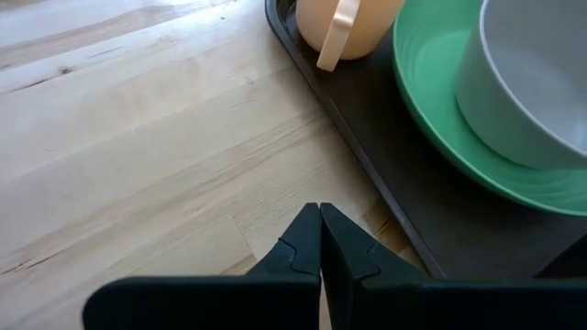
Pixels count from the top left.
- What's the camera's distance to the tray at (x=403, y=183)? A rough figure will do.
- 24 cm.
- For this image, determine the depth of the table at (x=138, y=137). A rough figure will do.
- 22 cm.
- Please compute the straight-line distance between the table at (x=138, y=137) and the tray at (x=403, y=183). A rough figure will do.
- 21 cm.
